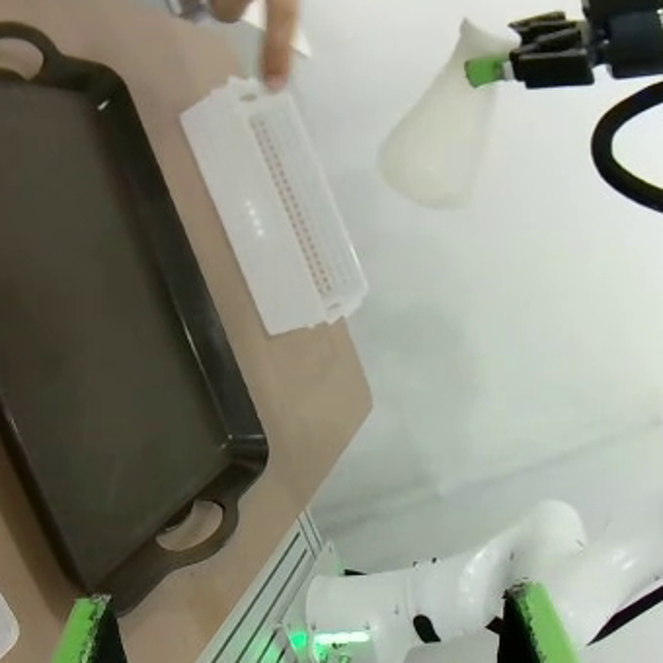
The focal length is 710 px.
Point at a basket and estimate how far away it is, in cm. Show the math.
Location: (264, 176)
Endpoints: (227, 85), (323, 322)
Span in the image = sqrt((323 - 227)**2 + (322 - 85)**2) = 256 px
Actual span ~ 27.3 cm
Distance = focal length * actual span / span in the image = 710 * 27.3 / 256 = 75.7 cm
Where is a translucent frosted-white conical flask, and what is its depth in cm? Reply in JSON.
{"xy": [433, 151], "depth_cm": 59.0}
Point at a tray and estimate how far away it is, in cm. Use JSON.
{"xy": [108, 375], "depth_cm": 49.9}
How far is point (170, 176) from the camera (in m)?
0.678
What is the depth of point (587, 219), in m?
1.504
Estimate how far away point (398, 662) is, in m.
0.978
